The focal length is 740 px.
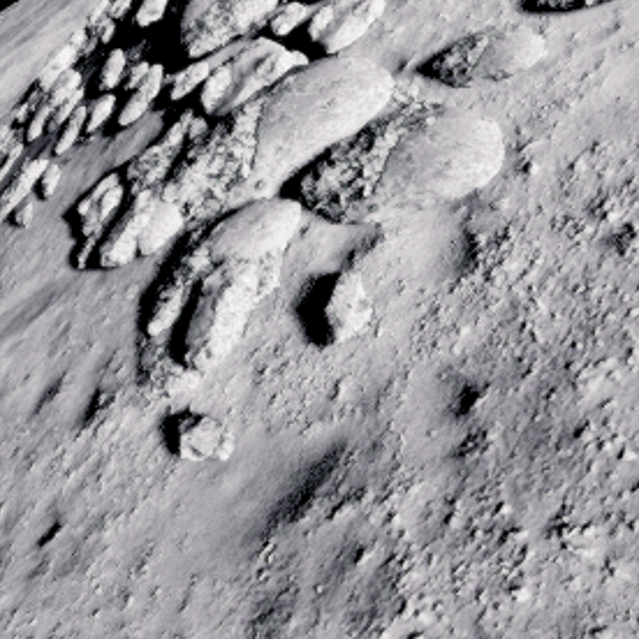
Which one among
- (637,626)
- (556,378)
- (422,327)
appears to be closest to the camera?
(637,626)

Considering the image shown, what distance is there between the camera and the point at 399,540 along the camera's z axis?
4.96 m

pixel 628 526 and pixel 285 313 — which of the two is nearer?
pixel 628 526

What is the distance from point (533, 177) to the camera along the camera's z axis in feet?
21.1

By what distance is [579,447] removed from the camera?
480 cm

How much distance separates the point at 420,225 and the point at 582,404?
236 centimetres

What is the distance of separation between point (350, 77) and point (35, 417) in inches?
203

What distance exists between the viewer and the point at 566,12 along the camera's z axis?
7368mm

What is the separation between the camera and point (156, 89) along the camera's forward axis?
1119 cm

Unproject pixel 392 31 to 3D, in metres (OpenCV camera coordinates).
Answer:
(0.73, -3.20, 8.62)

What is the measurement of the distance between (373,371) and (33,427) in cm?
436

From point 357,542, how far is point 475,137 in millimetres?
3599

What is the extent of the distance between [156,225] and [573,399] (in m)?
5.43

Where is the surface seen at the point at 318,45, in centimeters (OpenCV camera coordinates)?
(-9, -324, 903)

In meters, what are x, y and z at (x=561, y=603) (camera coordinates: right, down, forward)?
(1.26, 1.53, 4.23)

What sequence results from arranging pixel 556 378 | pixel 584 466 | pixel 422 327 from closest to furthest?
pixel 584 466
pixel 556 378
pixel 422 327

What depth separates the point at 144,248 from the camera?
8784 millimetres

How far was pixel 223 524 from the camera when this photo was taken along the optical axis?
228 inches

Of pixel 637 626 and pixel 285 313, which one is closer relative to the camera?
pixel 637 626

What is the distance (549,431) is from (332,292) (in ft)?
7.63

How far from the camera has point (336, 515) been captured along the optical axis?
534cm

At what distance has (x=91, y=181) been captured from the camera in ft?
37.4
